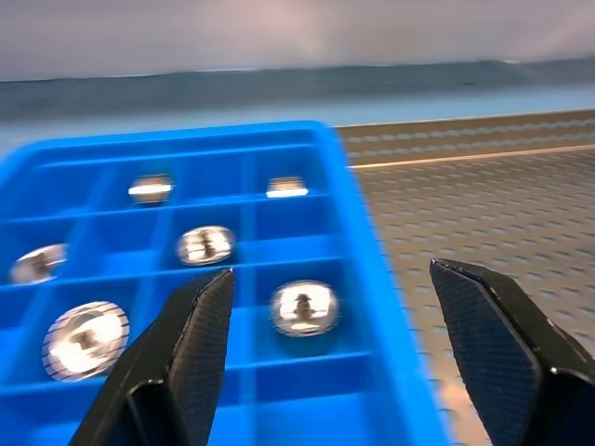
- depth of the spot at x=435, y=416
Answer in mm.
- Looks like 123 mm.
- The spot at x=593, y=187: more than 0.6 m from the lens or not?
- no
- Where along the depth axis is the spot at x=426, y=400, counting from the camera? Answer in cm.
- Looks like 12.7 cm.
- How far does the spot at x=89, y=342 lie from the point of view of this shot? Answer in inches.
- About 7.0 in.
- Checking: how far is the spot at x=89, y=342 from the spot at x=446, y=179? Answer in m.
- Straight line: 0.316 m.
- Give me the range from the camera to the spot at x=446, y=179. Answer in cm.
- It's about 35.0 cm away.
